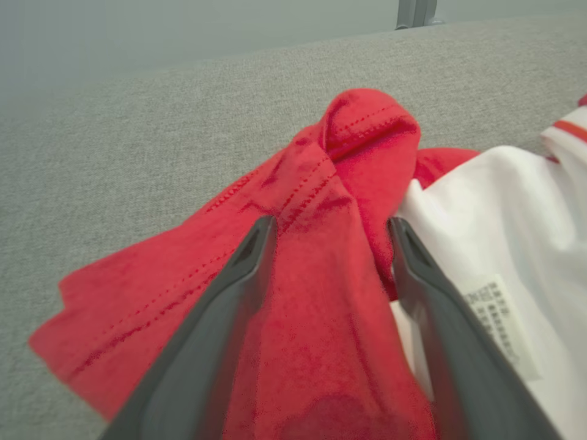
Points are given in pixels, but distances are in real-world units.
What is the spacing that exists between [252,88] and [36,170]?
5.57 inches

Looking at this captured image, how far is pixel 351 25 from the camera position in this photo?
0.49 m

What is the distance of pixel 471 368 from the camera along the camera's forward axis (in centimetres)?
5.8

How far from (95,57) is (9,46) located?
0.13 metres

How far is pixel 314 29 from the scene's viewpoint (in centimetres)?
49.5

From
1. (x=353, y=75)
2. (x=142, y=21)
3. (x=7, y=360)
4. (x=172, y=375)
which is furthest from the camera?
(x=142, y=21)

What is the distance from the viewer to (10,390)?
0.11m

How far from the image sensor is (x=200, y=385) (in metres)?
0.06

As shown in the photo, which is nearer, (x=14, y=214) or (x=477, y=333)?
(x=477, y=333)

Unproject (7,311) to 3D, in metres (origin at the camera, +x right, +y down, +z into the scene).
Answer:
(-0.122, 0.039, 0.133)

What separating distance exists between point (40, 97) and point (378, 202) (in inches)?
11.60

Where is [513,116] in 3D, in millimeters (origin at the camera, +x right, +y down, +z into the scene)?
(123, -58, 153)

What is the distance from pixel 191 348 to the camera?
66 millimetres

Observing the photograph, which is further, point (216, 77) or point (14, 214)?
point (216, 77)

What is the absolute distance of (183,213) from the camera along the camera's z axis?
0.15m

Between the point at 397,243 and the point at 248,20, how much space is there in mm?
524

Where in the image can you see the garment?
[356,134]

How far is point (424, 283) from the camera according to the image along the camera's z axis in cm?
7.6
